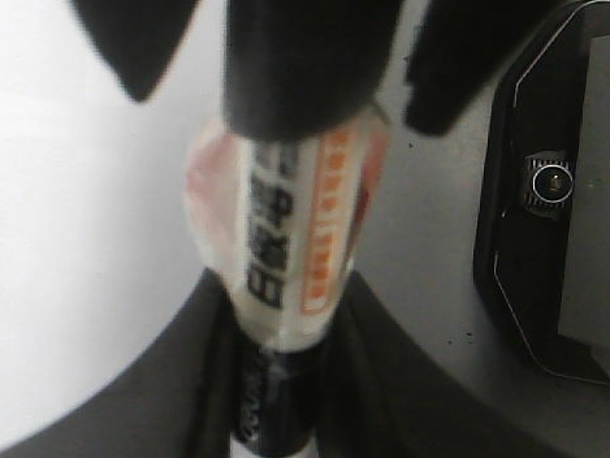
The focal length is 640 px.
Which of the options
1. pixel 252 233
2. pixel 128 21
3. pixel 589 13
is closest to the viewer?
pixel 128 21

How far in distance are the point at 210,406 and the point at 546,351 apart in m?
0.882

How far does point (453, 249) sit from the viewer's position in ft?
3.349

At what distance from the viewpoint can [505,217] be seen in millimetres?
917

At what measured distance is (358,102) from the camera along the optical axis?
8.1 cm

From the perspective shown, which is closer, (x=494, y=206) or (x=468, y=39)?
(x=468, y=39)

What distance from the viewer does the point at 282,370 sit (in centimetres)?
10.5

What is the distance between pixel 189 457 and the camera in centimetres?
6.4

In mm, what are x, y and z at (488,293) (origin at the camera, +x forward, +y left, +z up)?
(988, -276, -95)

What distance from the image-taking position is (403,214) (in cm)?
102.7

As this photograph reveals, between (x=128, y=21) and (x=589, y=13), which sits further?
(x=589, y=13)

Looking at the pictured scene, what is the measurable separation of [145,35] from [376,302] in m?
0.065

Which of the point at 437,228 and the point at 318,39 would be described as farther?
the point at 437,228

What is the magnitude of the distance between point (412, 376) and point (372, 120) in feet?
0.115

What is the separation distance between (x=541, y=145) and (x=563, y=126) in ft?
0.120

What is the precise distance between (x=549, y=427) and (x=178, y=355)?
103.5cm

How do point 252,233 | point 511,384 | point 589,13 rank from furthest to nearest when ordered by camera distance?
point 511,384 > point 589,13 > point 252,233

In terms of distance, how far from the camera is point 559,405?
100.5 cm

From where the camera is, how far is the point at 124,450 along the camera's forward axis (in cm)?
6.5

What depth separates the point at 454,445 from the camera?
2.90 inches

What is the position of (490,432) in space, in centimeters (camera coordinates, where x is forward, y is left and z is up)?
(7.7, -2.1, -2.3)

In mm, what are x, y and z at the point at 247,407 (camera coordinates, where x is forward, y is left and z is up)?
(111, 10, -30)

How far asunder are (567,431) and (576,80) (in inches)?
20.50
